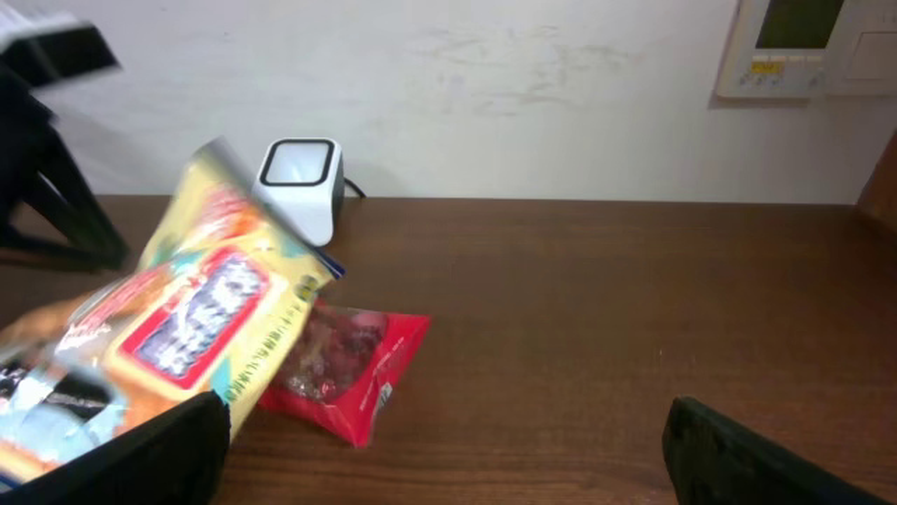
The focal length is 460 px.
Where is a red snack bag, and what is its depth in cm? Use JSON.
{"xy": [346, 362], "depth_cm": 29.6}
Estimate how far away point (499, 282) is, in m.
0.45
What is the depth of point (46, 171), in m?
0.22
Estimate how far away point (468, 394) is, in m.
0.32
